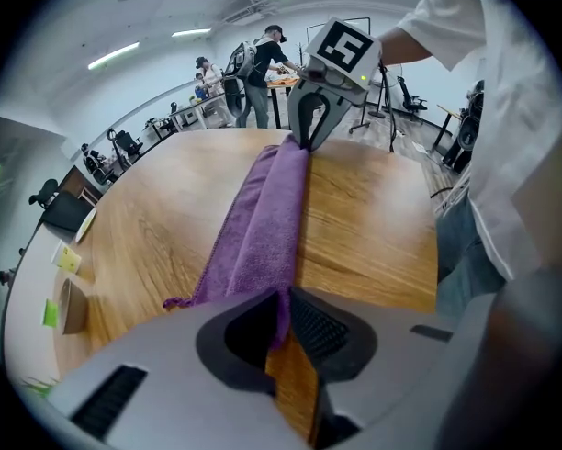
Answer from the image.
At what distance from the camera does the cloth at pixel (264, 216) appear? Roughly is fine. Use a full sentence.
Relative to the camera, the cloth at pixel (264, 216) sits at a depth of 0.15 metres.
How far does the spot at (312, 208) lie from the point of view of this shot? Roughly is fine. Use a full sentence.
The z-distance from the camera to the spot at (312, 208) is 0.16 metres.
Length of the straight line joining the spot at (275, 97) and the cloth at pixel (264, 216)? Roughly is fine. Use a full sentence.
The vector from the spot at (275, 97) to the cloth at pixel (264, 216) has a length of 2.38 metres.
